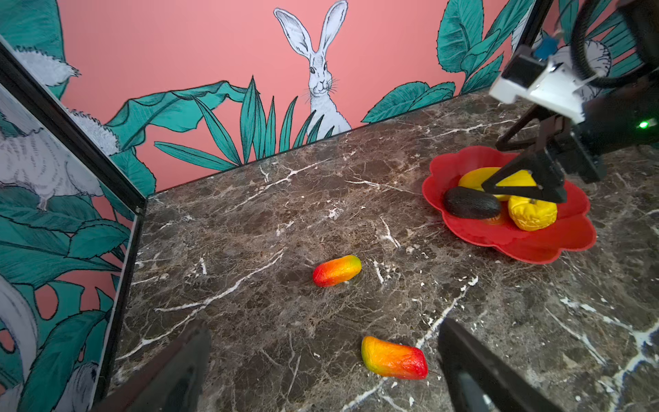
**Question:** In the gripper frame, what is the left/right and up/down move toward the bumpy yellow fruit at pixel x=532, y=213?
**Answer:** Right by 33.8 centimetres, down by 9.9 centimetres.

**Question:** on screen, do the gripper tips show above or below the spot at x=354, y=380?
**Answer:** Above.

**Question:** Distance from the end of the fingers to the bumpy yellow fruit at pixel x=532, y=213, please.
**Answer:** Approximately 43.6 centimetres.

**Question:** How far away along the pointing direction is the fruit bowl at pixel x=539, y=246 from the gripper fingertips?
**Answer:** Approximately 22.9 centimetres.

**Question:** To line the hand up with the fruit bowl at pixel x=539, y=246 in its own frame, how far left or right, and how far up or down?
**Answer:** Right by 34.3 centimetres, down by 13.9 centimetres.

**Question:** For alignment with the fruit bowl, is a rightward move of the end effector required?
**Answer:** Yep.

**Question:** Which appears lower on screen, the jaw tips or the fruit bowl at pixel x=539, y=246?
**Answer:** The jaw tips.

